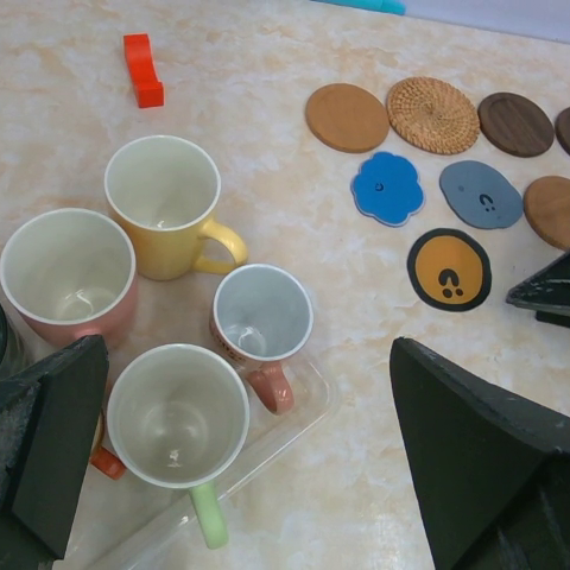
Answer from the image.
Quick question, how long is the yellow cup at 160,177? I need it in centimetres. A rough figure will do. approx. 11 centimetres
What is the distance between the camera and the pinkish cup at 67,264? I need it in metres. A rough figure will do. approx. 0.38 metres
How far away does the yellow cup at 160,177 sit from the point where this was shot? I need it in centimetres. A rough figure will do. approx. 40 centimetres
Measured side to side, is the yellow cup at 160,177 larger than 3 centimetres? yes
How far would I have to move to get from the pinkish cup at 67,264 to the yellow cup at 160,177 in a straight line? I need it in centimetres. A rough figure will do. approx. 10 centimetres
